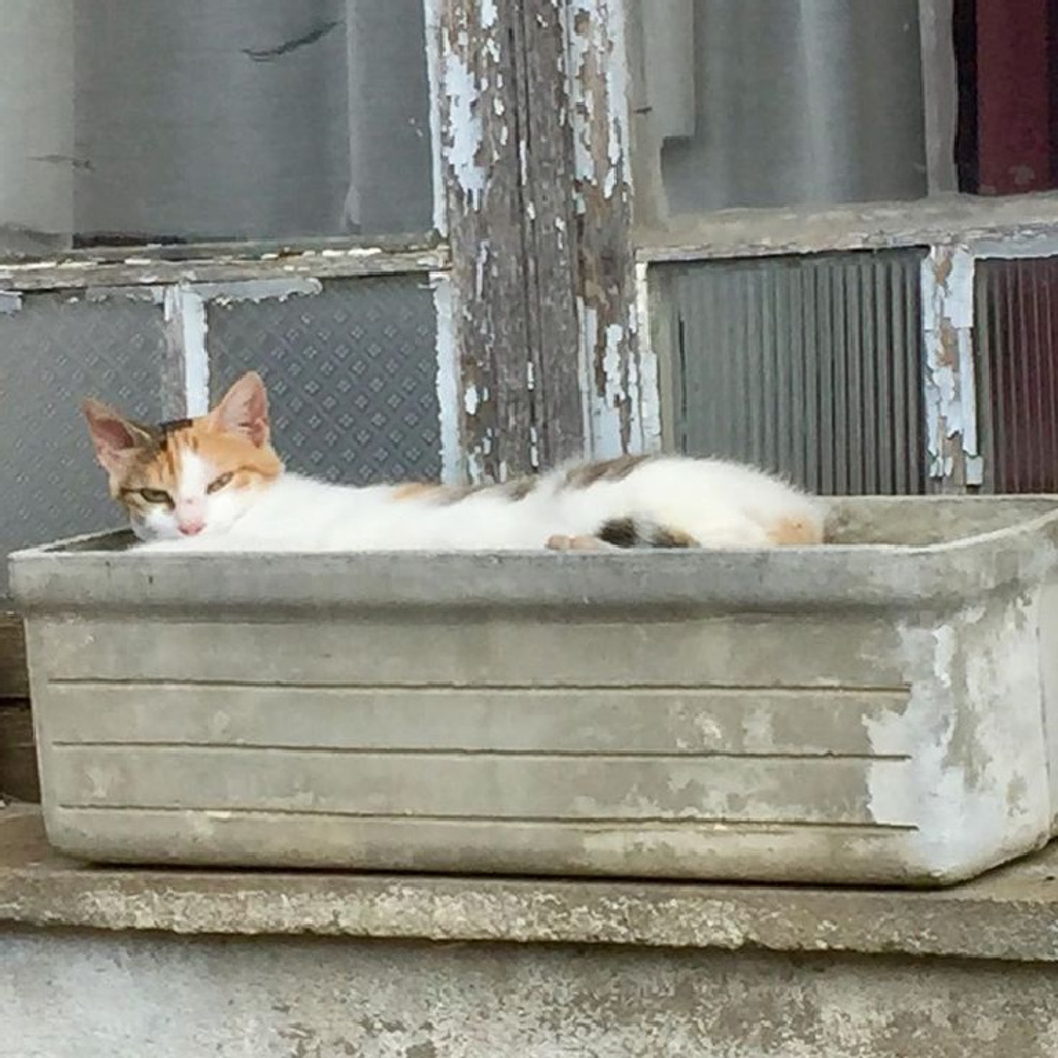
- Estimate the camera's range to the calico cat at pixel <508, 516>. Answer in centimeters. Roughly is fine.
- Approx. 161 cm
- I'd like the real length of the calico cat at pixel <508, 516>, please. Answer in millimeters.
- Approx. 420 mm
